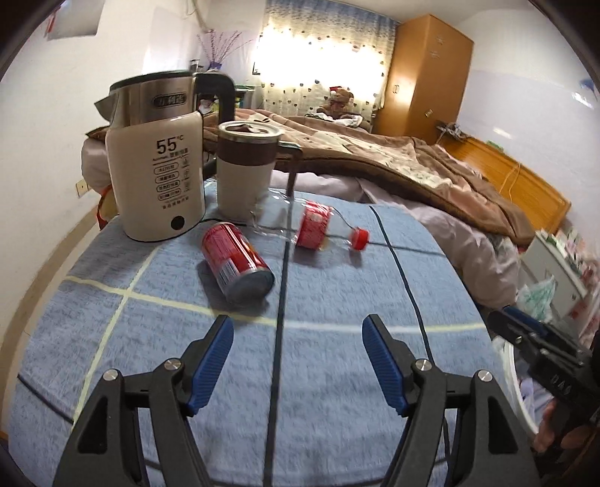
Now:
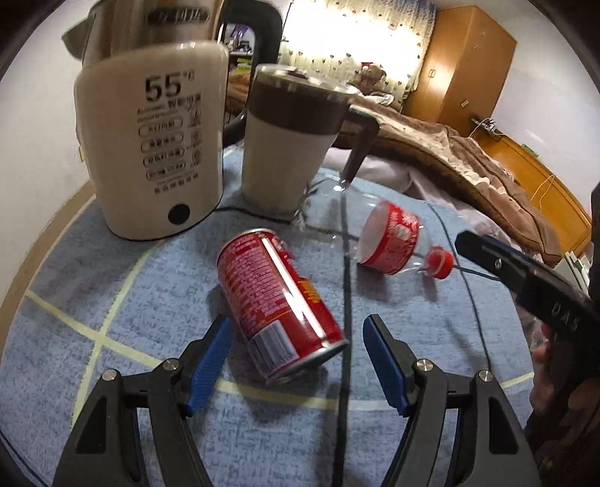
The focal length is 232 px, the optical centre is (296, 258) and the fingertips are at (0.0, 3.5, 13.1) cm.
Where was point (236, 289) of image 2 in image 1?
[211, 252]
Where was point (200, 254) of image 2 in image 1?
[191, 245]
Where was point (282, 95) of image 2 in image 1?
[235, 144]
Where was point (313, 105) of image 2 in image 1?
[256, 147]
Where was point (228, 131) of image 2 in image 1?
[207, 168]
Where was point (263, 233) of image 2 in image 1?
[226, 224]
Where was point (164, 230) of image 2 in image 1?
[168, 234]
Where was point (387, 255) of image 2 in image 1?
[308, 233]
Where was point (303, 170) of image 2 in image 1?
[253, 189]
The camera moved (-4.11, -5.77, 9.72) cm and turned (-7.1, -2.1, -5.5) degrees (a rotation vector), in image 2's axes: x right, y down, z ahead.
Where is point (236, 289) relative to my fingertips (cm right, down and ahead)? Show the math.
Same point in image 1: (211, 252)
Lens distortion: small
Without the rotation = (211, 252) rotated by (7.1, 2.1, 5.5) degrees = (222, 216)
Disparity in y = 216 - 289 = -73 px
Pixels from centre = 216 - 258 = -42 px
Depth = (focal length * move down - pixels from centre * move ahead) / disparity = (232 * (-5.77) - (-42) * 9.72) / (-73) = (-1338.64 - (-408.24)) / (-73) = -930.4 / (-73) = 12.7 cm
Right of the camera = (x - centre x) * depth / focal length = (236 - 296) * 12.7 / 232 = -3.3 cm
Down from the camera = (y - centre y) * depth / focal length = (289 - 258) * 12.7 / 232 = 1.7 cm
Offset = (right, down, depth) - fingertips = (-3.3, 1.7, 12.7) - (0.0, 3.5, 13.1) = (-3.3, -1.8, -0.4) cm
Between the fingers? maybe
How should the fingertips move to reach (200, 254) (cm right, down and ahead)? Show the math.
Same point in image 1: (191, 245)
Lens distortion: small
Without the rotation = (191, 245) rotated by (7.1, 2.1, 5.5) degrees = (202, 207)
Disparity in y = 207 - 254 = -47 px
Pixels from centre = 207 - 258 = -51 px
Depth = (focal length * move down - pixels from centre * move ahead) / disparity = (232 * (-5.77) - (-51) * 9.72) / (-47) = (-1338.64 - (-495.72)) / (-47) = -842.92 / (-47) = 17.9 cm
Right of the camera ≈ -8.0 cm
Down from the camera ≈ -0.3 cm
Offset = (right, down, depth) - fingertips = (-8.0, -0.3, 17.9) - (0.0, 3.5, 13.1) = (-8.0, -3.8, 4.8) cm
Between the fingers? no
